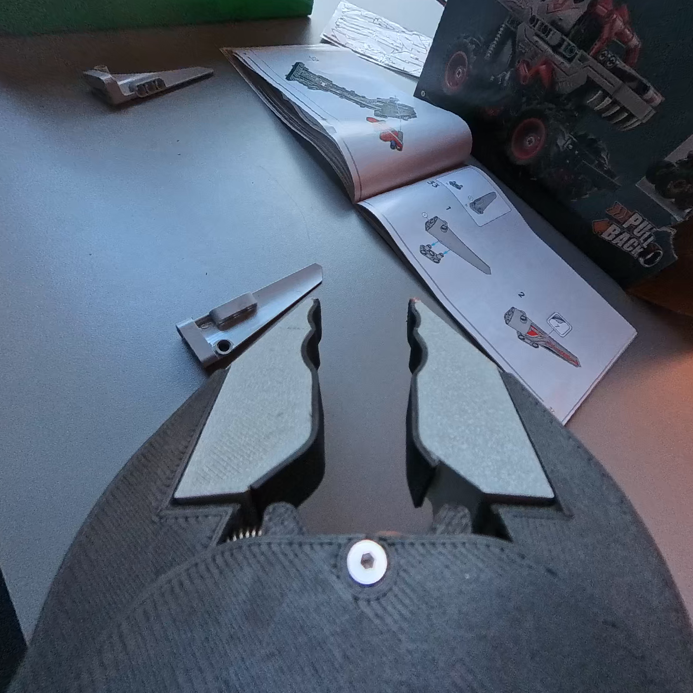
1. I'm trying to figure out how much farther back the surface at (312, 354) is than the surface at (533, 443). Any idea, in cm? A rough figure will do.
4cm
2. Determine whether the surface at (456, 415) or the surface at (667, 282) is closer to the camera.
the surface at (456, 415)
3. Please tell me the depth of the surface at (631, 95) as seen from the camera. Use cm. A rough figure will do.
20cm
